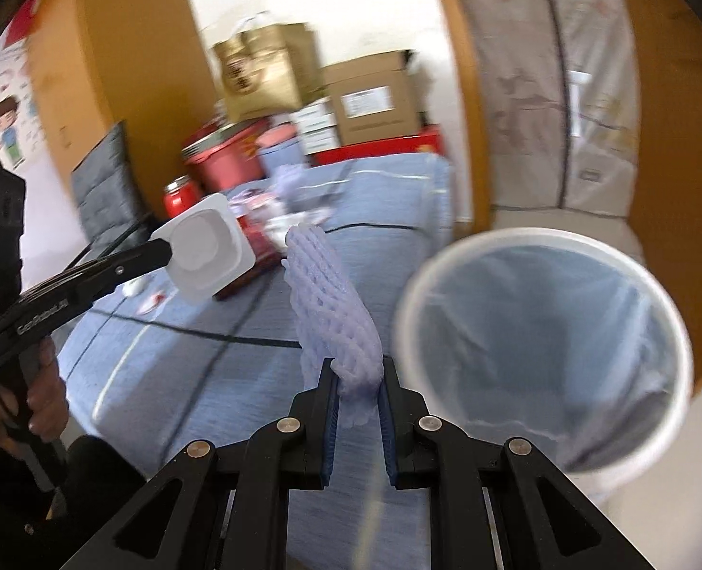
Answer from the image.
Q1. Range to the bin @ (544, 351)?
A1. 271 millimetres.

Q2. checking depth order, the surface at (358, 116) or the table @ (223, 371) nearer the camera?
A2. The table @ (223, 371).

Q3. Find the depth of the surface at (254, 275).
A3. 313 millimetres.

